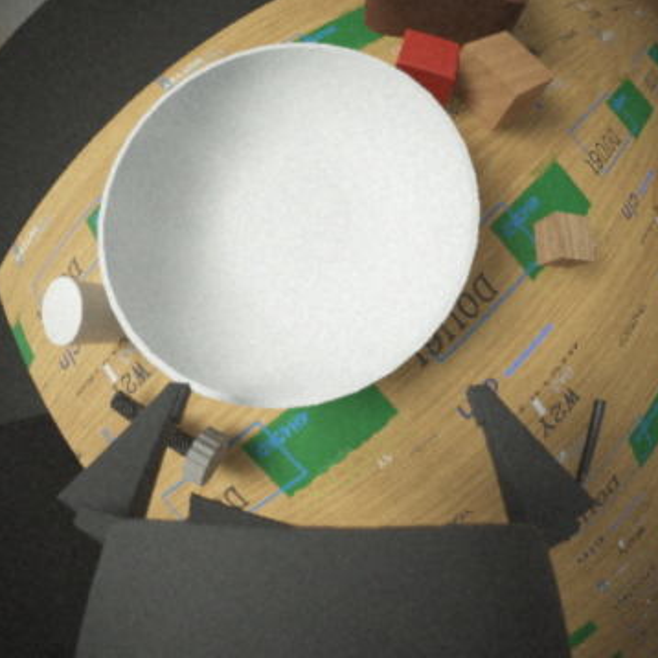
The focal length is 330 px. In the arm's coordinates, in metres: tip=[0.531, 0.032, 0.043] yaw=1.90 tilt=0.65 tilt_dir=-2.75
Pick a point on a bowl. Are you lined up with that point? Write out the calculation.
Bowl: pixel (287, 225)
Going straight down, the gripper lands at: (331, 383)
Gap right in the image ≈ -0.023 m
Gap up in the image ≈ 0.067 m
Image right, in the arm's axes = (cos(yaw), sin(yaw)) = (cos(1.90), sin(1.90)) = (-0.323, 0.946)
Image up, in the arm's axes = (-sin(yaw), cos(yaw)) = (-0.946, -0.323)
Move = gap right × image right + gap up × image up = -0.023 × (-0.323, 0.946) + 0.067 × (-0.946, -0.323) = (-0.056, -0.043) m
Target = tip + move = (0.531, 0.032) + (-0.056, -0.043) = (0.475, -0.011) m
Length of the move = √((-0.056)² + (-0.043)²) = 0.071 m
Lined up (within 0.02 m)? 0.071 ≥ 0.02, so no
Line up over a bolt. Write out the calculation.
Bolt: pixel (182, 442)
Going straight down, the gripper lands at: (331, 383)
Gap right in the image ≈ -0.069 m
Gap up in the image ≈ -0.035 m
Image right, in the arm's axes = (cos(yaw), sin(yaw)) = (cos(1.90), sin(1.90)) = (-0.323, 0.946)
Image up, in the arm's axes = (-sin(yaw), cos(yaw)) = (-0.946, -0.323)
Move = gap right × image right + gap up × image up = -0.069 × (-0.323, 0.946) + (-0.035) × (-0.946, -0.323) = (0.055, -0.054) m
Target = tip + move = (0.531, 0.032) + (0.055, -0.054) = (0.586, -0.022) m
Length of the move = √(0.055² + (-0.054)²) = 0.077 m
Lined up to begin with (within 0.02 m)? 0.077 ≥ 0.02, so no
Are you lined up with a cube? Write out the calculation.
Cube: pixel (563, 241)
Going straight down, the gripper lands at: (331, 383)
Gap right in the image ≈ 0.107 m
Gap up in the image ≈ 0.057 m
Image right, in the arm's axes = (cos(yaw), sin(yaw)) = (cos(1.90), sin(1.90)) = (-0.323, 0.946)
Image up, in the arm's axes = (-sin(yaw), cos(yaw)) = (-0.946, -0.323)
Move = gap right × image right + gap up × image up = 0.107 × (-0.323, 0.946) + 0.057 × (-0.946, -0.323) = (-0.088, 0.083) m
Target = tip + move = (0.531, 0.032) + (-0.088, 0.083) = (0.443, 0.115) m
Length of the move = √((-0.088)² + 0.083²) = 0.121 m
Lined up (within 0.02 m)? 0.121 ≥ 0.02, so no
